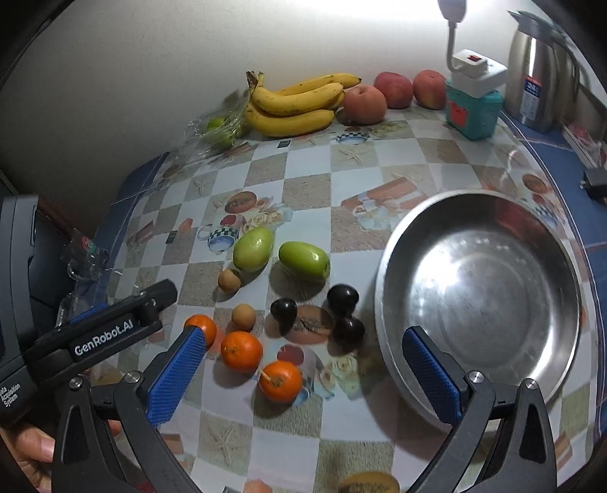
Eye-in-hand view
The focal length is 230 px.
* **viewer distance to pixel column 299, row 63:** 34.6 centimeters
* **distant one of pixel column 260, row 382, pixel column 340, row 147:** pixel column 340, row 147
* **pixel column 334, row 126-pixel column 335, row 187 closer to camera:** pixel column 335, row 187
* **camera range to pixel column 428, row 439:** 13.3 centimeters
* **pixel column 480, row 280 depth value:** 18.0 centimeters
